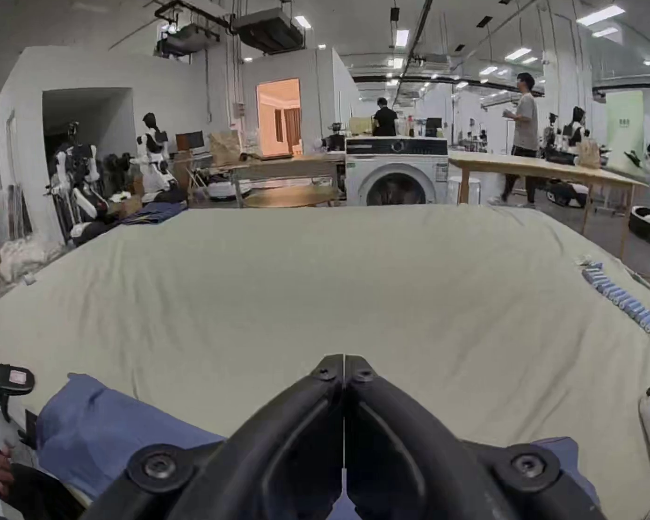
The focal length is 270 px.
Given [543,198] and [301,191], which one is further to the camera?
[543,198]

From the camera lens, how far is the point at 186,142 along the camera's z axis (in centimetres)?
467.2

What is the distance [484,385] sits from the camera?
0.28m

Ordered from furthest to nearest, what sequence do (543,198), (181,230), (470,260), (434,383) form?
(543,198) > (181,230) > (470,260) > (434,383)

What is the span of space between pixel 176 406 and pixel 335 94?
6.69 meters

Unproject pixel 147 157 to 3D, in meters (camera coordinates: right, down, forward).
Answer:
(-2.609, -1.427, 3.130)

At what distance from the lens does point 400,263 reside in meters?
0.60

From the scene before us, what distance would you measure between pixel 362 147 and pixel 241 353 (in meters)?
1.29

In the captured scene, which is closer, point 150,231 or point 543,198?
point 150,231

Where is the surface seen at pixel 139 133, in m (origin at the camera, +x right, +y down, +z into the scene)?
(-3.495, -2.250, 3.795)

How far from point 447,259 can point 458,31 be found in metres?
9.37

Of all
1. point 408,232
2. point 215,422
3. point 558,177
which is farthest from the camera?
point 558,177

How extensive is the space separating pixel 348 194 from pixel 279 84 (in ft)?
18.81

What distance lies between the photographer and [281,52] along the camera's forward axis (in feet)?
16.45

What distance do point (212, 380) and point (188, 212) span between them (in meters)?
1.10

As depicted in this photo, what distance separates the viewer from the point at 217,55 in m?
4.67

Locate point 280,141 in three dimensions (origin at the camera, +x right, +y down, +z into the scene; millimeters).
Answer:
(-1186, -3017, 6346)

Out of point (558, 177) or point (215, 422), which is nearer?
point (215, 422)

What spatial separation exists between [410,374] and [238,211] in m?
1.07

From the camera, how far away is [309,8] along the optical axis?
529.5 centimetres

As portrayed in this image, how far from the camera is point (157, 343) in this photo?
0.39 m

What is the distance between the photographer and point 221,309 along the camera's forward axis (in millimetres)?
483

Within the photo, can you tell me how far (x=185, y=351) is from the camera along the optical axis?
0.38 meters
